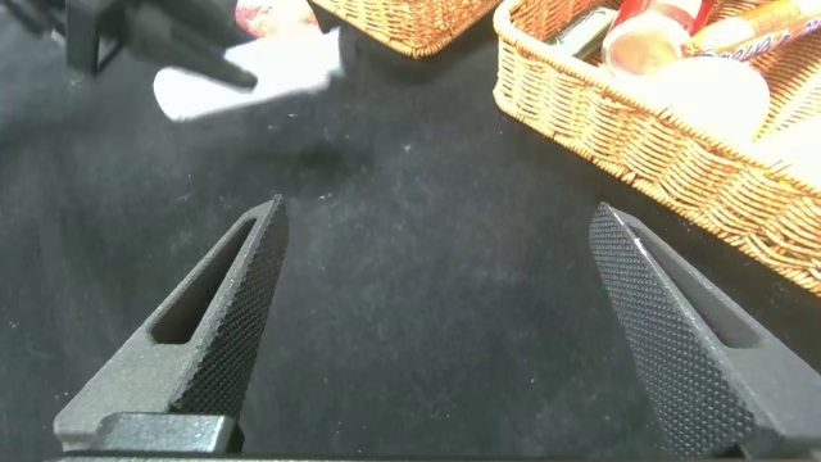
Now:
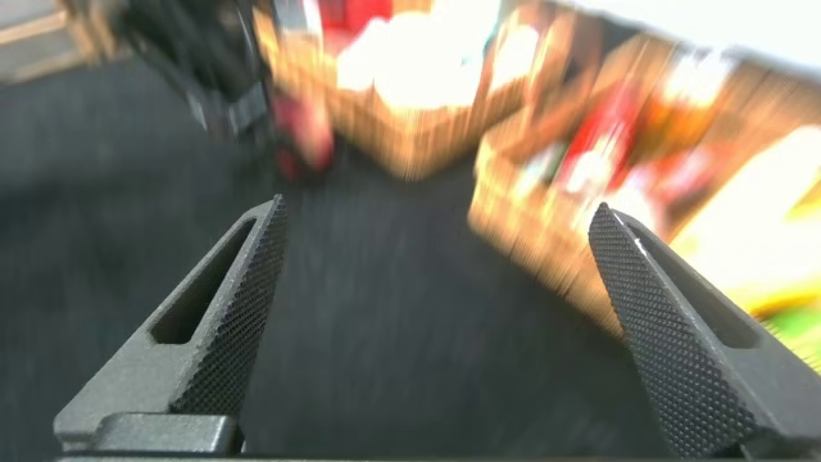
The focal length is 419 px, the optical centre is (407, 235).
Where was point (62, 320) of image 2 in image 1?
[41, 279]
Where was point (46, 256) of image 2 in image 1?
[22, 210]
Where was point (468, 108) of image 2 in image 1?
out of view
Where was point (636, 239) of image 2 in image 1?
on the gripper
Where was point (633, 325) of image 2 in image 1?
on the gripper
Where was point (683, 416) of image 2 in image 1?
on the gripper
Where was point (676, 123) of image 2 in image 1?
out of view
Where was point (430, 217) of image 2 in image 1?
[441, 119]
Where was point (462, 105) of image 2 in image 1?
out of view
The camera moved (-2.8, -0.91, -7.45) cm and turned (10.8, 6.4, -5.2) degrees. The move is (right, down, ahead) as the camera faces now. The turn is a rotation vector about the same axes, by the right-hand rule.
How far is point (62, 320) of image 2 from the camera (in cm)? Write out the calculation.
Same point in image 1: (41, 279)
Lens distortion: small
Corrected for the turn = (41, 279) rotated by (-10.8, -6.4, 5.2) degrees = (-73, 330)
Shift in x = -73 - 62 = -135 px
Pixels from centre = -73 - 407 = -480 px
Depth = (focal length * move right - pixels from centre * move ahead) / shift = (419 * (-2.8) - (-480) * (-7.45)) / (-135) = (-1173.2 - 3576) / (-135) = -4749.2 / (-135) = 35.2 cm
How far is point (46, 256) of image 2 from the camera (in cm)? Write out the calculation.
Same point in image 1: (22, 210)
Lens distortion: small
Corrected for the turn = (22, 210) rotated by (-10.8, -6.4, 5.2) degrees = (-73, 250)
Shift in x = -73 - 46 = -119 px
Pixels from centre = -73 - 407 = -480 px
Depth = (focal length * move right - pixels from centre * move ahead) / shift = (419 * (-2.8) - (-480) * (-7.45)) / (-119) = (-1173.2 - 3576) / (-119) = -4749.2 / (-119) = 39.9 cm
